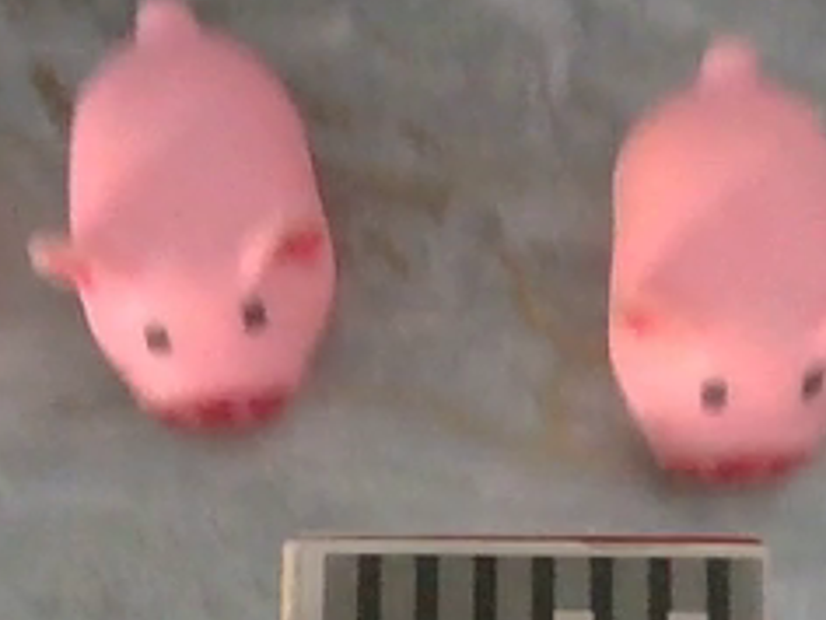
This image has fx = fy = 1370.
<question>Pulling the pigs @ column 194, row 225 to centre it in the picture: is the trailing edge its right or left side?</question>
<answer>Left</answer>
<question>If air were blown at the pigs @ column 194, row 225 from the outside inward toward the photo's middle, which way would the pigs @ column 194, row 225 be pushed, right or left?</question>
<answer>Right</answer>
